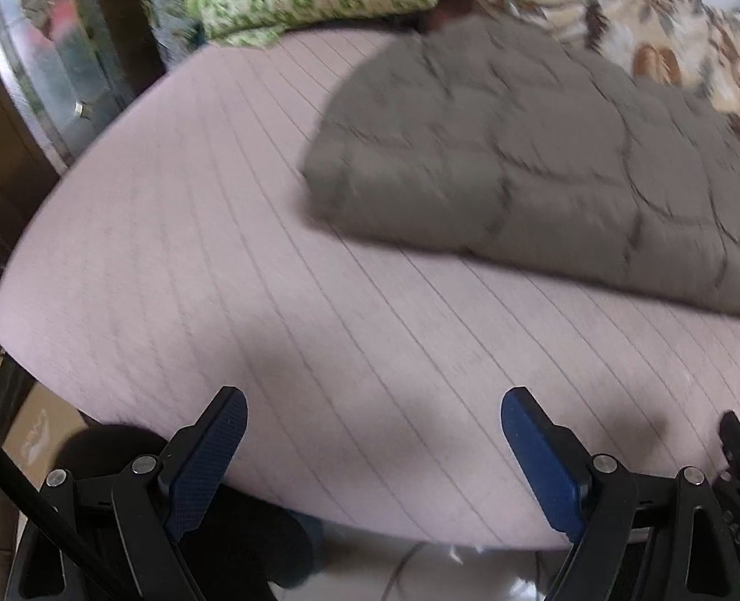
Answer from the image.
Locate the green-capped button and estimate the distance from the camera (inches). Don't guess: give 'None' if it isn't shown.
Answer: None
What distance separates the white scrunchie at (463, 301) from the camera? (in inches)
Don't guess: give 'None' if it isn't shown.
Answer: None
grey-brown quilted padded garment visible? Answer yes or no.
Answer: Yes
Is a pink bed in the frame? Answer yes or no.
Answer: Yes
